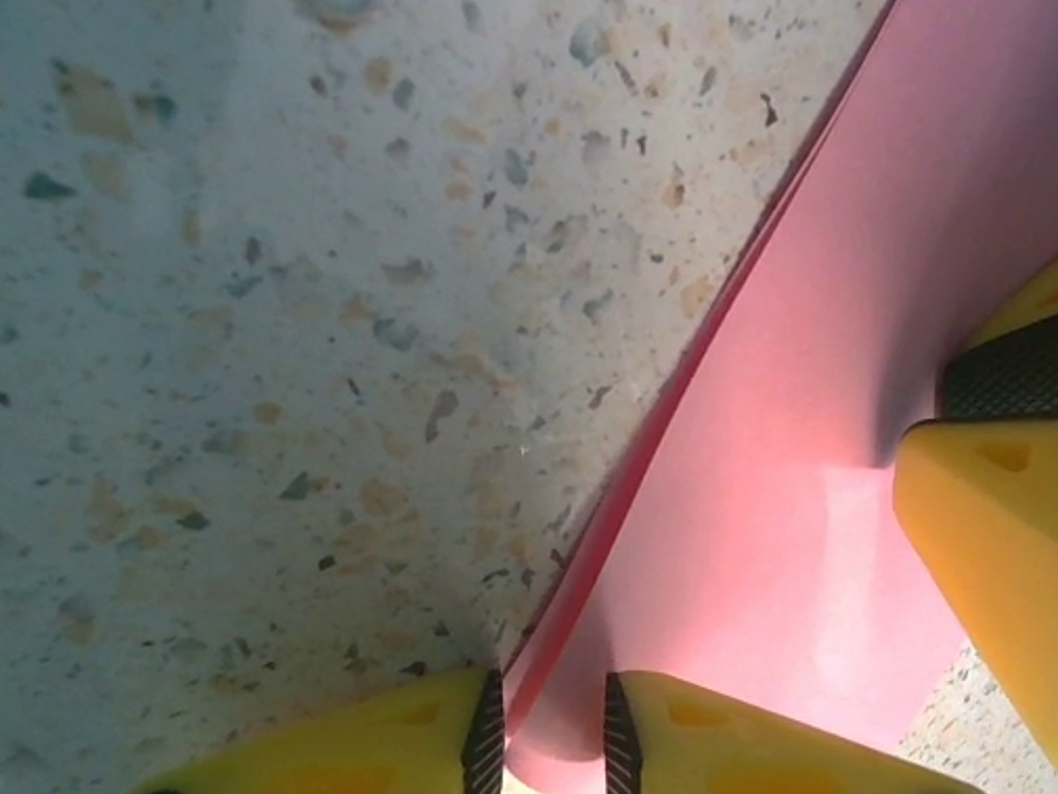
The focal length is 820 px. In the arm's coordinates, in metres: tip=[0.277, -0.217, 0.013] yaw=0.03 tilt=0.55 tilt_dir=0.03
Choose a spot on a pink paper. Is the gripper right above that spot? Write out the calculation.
Pink paper: pixel (1029, 95)
Spot straight below the gripper: (536, 686)
Gap right in the picture ≈ 0.068 m
Gap up in the picture ≈ 0.062 m
Picture right, in the arm's axes = (cos(yaw), sin(yaw)) = (cos(0.03), sin(0.03)) = (1.000, 0.030)
Picture up, in the arm's axes = (-sin(yaw), cos(yaw)) = (-0.030, 1.000)
Move = gap right · picture right + gap up · picture up = 0.068 · (1.000, 0.030) + 0.062 · (-0.030, 1.000) = (0.066, 0.064) m
Goal = tip + move = (0.277, -0.217) + (0.066, 0.064) = (0.343, -0.153) m
Distance to move = √(0.066² + 0.064²) = 0.092 m
Lined up (within 0.02 m)? 0.092 ≥ 0.02, so no
